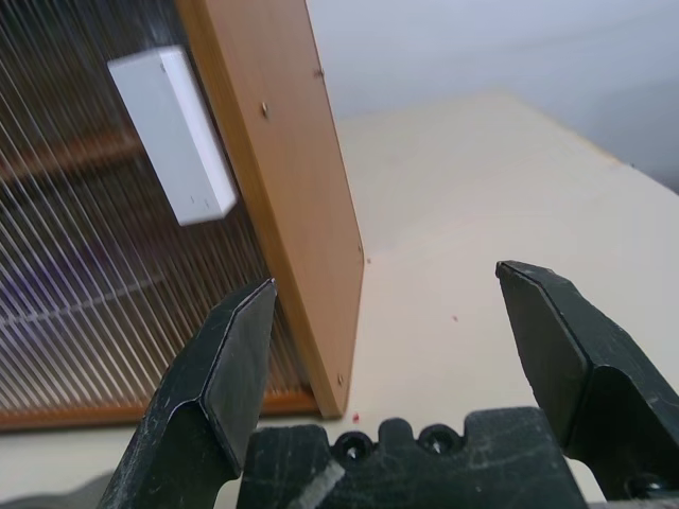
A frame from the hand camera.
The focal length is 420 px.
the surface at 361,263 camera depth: 31cm
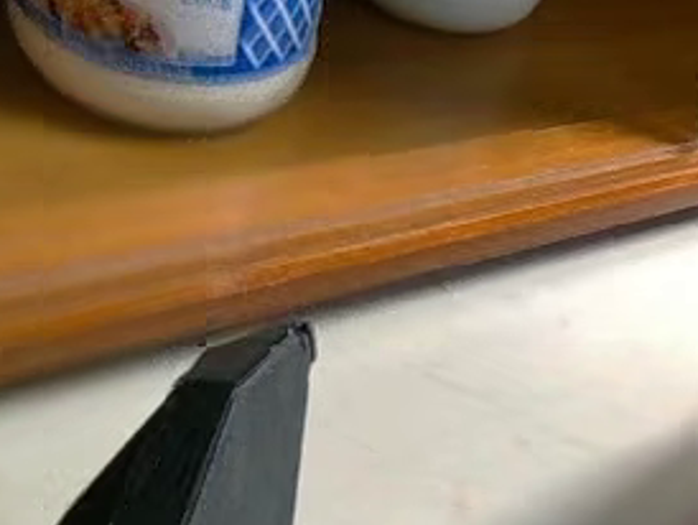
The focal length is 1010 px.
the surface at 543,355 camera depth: 20cm
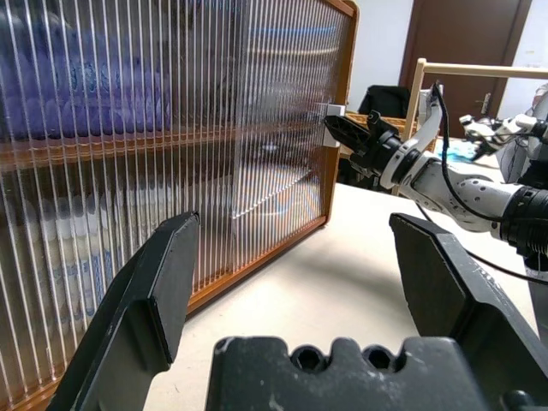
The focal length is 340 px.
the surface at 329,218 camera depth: 56cm
